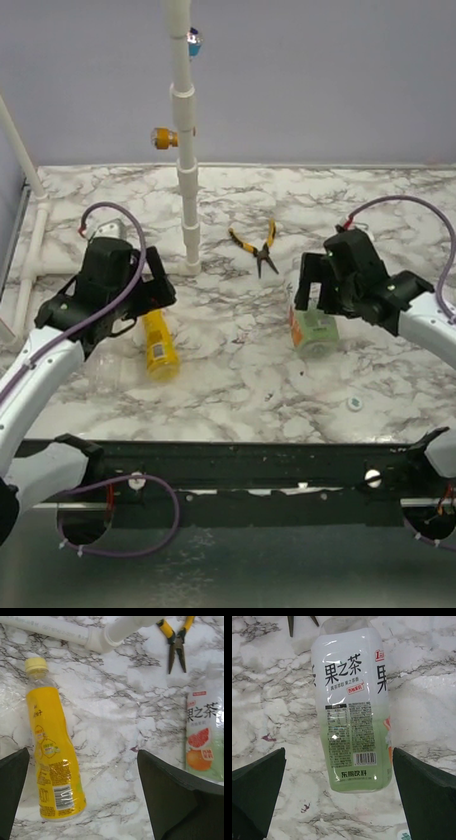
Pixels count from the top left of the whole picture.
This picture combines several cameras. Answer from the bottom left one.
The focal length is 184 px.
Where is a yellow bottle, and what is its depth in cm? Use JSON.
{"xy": [52, 756], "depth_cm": 22.6}
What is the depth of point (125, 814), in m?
0.36
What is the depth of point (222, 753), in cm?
32.5
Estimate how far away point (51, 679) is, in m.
0.29
